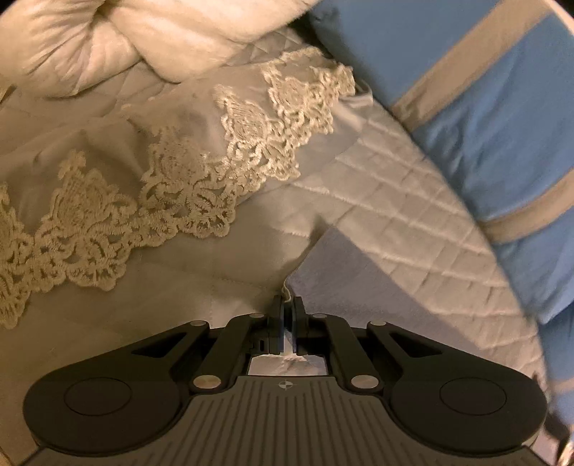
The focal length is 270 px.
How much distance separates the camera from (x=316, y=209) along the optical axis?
0.214 metres

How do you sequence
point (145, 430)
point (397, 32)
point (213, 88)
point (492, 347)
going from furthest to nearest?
point (492, 347), point (397, 32), point (213, 88), point (145, 430)

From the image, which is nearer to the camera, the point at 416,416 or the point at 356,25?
the point at 416,416

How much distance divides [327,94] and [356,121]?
0.149ft

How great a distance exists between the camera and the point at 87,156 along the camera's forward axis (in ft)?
0.432

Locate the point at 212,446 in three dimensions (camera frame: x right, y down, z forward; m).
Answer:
(-0.014, 0.040, 0.040)

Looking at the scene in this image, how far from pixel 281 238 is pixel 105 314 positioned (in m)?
0.126

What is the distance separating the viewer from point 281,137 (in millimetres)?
217

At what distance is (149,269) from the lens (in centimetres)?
14.1

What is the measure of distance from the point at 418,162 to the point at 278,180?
20.3cm

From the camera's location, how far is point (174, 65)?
0.196m

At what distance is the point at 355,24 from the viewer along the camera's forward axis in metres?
0.225

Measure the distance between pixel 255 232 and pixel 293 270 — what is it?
37mm

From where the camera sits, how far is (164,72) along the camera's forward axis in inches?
7.93

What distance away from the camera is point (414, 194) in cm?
27.7

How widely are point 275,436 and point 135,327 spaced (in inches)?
4.55

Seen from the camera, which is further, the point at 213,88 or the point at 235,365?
the point at 213,88

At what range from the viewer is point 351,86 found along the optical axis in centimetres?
27.5

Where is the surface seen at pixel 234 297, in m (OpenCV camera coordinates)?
(-0.031, 0.034, 0.159)

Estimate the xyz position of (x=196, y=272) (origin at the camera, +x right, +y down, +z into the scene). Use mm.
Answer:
(-54, 19, 154)

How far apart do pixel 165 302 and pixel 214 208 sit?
68mm

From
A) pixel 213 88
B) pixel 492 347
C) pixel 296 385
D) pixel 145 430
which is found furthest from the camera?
pixel 492 347
